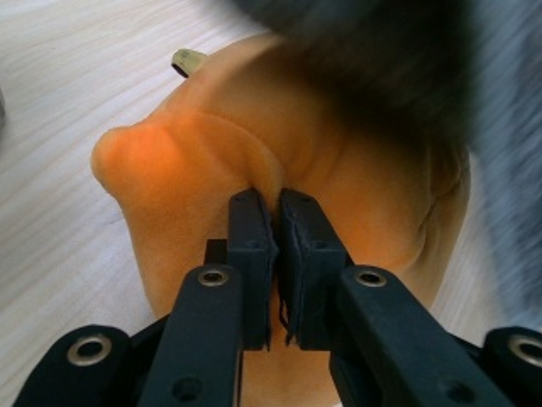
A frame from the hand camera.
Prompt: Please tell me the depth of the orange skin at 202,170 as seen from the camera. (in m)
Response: 0.116 m

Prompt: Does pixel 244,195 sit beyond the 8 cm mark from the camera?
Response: yep

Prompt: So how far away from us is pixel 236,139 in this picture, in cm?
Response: 12.2 cm

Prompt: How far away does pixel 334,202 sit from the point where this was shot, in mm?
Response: 128 mm

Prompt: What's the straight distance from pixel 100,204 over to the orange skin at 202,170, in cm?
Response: 9.4 cm

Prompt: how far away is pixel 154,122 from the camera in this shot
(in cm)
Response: 12.3 cm

